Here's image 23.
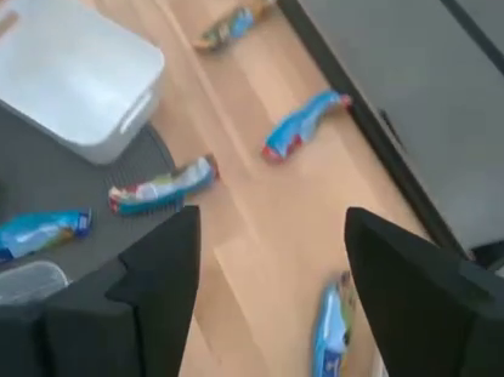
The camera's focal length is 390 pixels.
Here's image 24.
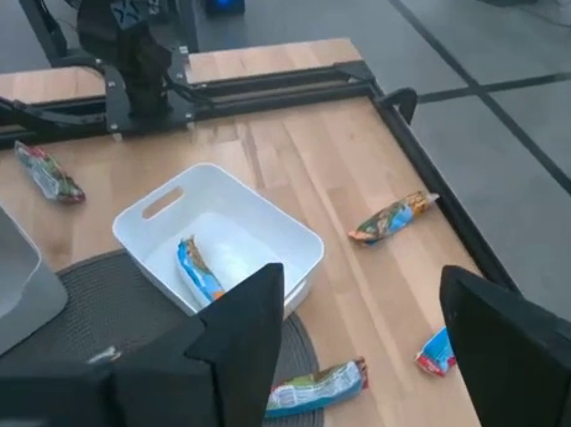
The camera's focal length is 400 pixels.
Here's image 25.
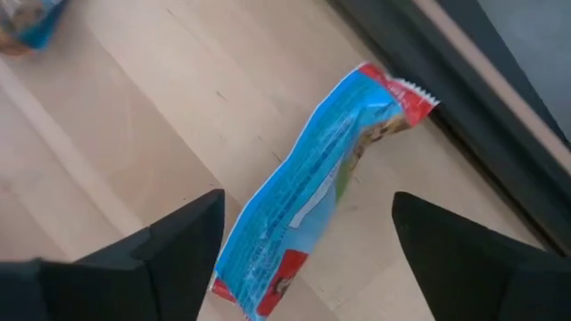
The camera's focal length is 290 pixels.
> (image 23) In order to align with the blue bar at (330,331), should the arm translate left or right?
Right
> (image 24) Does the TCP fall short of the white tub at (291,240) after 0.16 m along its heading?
Yes
